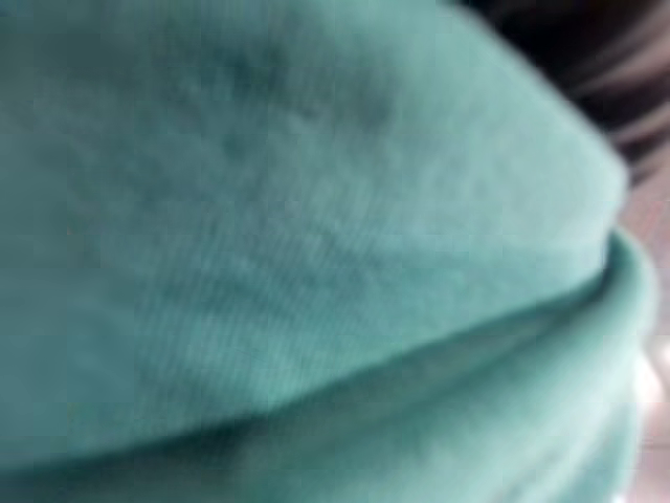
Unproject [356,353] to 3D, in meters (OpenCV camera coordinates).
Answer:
(0.002, 0.016, 0.056)

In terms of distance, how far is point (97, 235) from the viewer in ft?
0.154

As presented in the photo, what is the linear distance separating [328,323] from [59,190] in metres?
0.043

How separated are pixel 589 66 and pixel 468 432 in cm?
7.9

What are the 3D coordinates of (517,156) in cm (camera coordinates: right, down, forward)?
(3.0, -1.8, 5.4)

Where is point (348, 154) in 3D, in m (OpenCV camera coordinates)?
(0.001, -0.016, 0.046)

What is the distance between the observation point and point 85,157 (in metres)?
0.043

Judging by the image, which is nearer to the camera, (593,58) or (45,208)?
(45,208)

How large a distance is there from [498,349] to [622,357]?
0.085 ft

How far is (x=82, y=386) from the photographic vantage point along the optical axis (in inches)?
1.84

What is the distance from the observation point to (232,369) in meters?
0.050

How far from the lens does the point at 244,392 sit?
5.2cm

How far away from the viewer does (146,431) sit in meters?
0.050

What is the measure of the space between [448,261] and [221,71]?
0.046m

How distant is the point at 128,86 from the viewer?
4.1 cm

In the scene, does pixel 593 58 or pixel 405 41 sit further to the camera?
pixel 593 58

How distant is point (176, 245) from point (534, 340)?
66 millimetres

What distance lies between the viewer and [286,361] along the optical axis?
0.173 feet

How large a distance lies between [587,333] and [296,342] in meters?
0.055

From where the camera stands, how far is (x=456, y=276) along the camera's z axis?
58 mm
